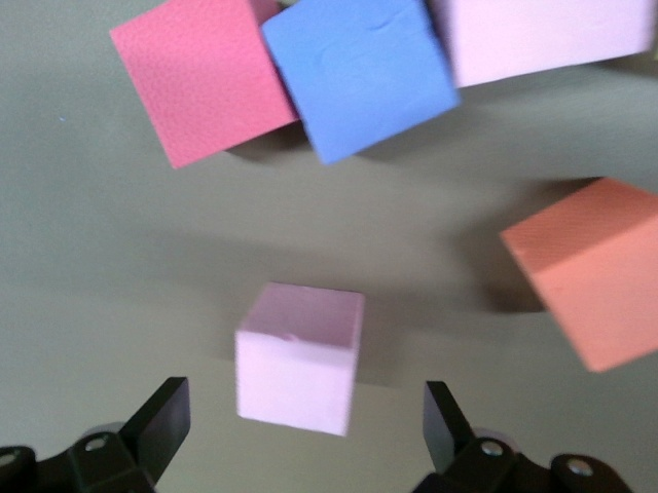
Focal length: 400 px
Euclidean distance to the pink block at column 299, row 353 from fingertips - 1.7 inches.
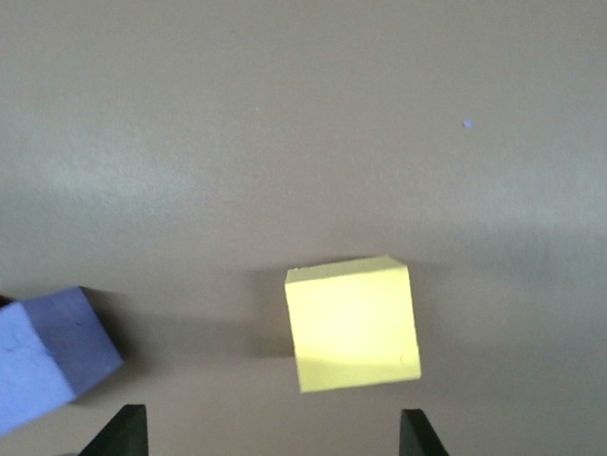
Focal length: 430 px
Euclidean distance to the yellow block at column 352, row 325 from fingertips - 3.0 inches.
